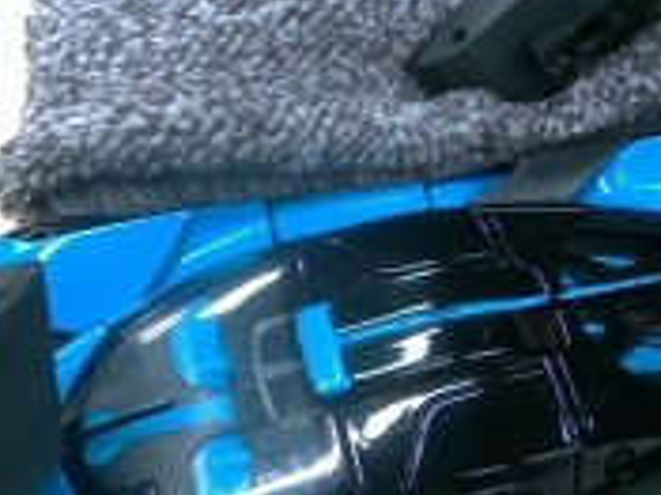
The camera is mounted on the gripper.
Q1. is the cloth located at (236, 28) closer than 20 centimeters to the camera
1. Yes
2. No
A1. 1

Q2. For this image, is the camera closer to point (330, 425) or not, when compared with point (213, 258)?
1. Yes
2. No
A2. 1

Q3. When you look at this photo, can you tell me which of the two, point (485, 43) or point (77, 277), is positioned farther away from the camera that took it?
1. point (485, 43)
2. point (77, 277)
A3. 1

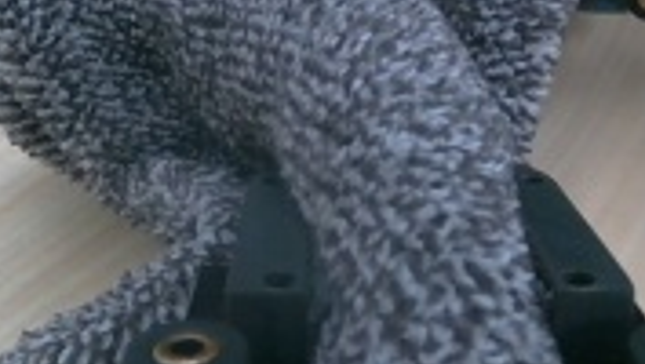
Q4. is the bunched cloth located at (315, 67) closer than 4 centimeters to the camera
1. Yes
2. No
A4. 2

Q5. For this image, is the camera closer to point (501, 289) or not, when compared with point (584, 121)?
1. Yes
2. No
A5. 1

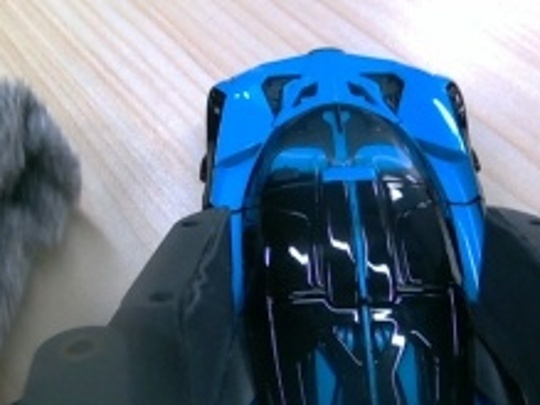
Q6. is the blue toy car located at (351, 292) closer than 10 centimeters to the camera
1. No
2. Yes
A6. 2

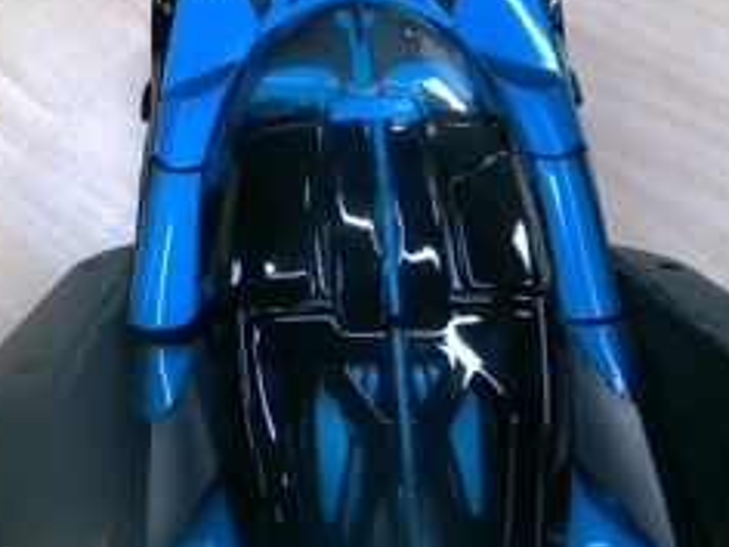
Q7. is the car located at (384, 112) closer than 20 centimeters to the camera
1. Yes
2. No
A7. 1

